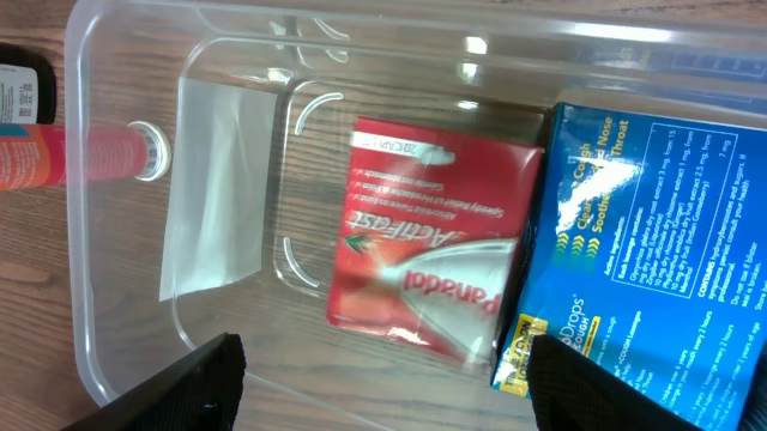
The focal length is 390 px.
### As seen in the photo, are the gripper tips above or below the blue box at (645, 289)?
below

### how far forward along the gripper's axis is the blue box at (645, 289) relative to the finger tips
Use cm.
3.7

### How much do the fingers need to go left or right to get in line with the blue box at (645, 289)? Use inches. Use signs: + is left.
-3.5

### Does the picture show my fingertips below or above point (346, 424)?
above

